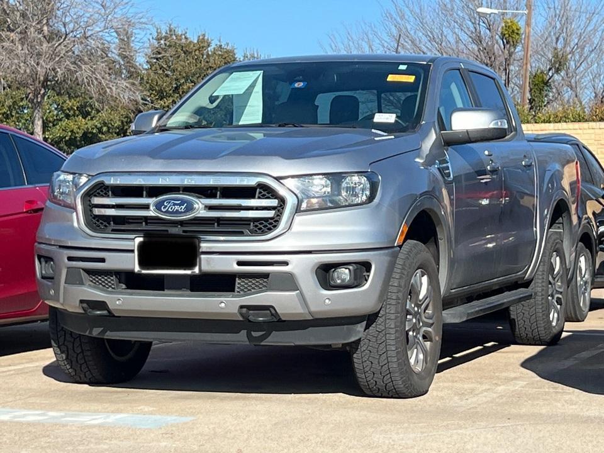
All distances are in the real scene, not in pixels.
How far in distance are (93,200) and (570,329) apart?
509 cm

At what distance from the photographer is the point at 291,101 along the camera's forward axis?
691 centimetres

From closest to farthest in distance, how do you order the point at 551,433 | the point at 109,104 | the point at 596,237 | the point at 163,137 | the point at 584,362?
1. the point at 551,433
2. the point at 163,137
3. the point at 584,362
4. the point at 596,237
5. the point at 109,104

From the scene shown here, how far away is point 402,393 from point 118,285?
1.52m

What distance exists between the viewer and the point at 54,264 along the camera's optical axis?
5.94 m

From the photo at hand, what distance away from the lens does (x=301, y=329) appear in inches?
223

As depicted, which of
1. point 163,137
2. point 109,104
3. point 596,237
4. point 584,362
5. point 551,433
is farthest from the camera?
point 109,104

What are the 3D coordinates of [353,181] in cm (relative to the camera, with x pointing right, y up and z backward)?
(25, 22, -562)

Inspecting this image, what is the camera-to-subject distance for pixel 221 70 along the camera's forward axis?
763 centimetres

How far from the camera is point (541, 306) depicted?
8.21 m

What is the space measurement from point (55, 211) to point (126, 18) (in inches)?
1199

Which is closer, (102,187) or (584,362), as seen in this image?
(102,187)

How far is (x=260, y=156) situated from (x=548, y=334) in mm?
3472

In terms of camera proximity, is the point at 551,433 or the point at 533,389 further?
the point at 533,389

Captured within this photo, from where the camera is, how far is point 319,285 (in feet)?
18.1

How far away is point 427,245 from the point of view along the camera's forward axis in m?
6.46

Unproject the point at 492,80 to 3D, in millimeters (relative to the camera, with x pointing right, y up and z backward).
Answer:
(1391, 1065, -8562)

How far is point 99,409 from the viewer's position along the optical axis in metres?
5.76

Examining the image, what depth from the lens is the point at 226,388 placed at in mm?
6449

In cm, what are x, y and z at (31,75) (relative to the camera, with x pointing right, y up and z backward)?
(-806, 451, -3506)

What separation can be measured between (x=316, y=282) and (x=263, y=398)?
881 millimetres

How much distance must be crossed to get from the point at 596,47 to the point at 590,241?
38378 mm

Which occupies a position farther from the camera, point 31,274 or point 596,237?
point 596,237
